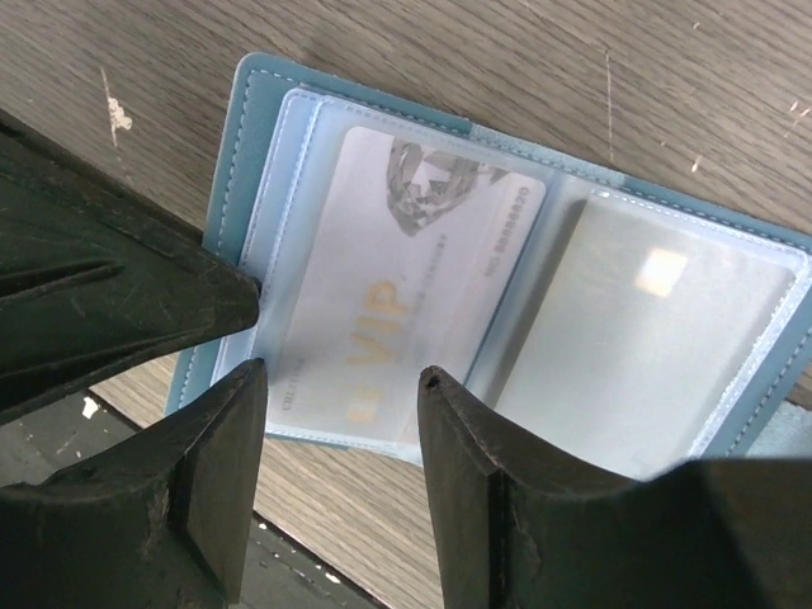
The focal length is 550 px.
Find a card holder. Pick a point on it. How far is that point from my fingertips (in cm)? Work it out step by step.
Where the fingertips would meet: pixel (339, 378), depth: about 14.9 cm
Card holder: pixel (628, 310), depth: about 13.8 cm
Forward = object depth - fingertip depth = 13.8 - 14.9 = -1.1 cm
Right of the fingertips: about 7.3 cm
Down from the fingertips: about -1.8 cm
Total distance = sqrt(forward^2 + right^2 + down^2) = sqrt((-1.1)^2 + 7.3^2 + (-1.8)^2) = 7.6 cm
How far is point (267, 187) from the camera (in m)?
0.129
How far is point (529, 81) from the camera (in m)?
0.139
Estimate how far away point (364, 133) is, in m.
0.124
